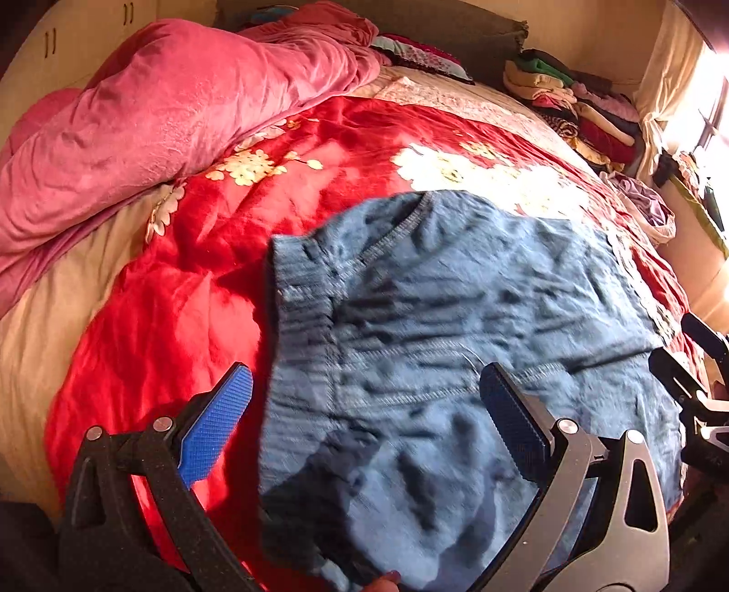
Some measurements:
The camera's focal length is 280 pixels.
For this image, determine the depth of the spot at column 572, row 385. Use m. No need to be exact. 0.16 m
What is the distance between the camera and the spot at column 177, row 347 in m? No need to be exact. 0.14 m
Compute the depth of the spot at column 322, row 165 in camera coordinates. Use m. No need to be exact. 0.28 m
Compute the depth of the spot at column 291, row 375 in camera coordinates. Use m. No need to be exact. 0.14 m
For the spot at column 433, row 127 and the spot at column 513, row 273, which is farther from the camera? The spot at column 433, row 127
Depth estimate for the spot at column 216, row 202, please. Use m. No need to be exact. 0.22 m
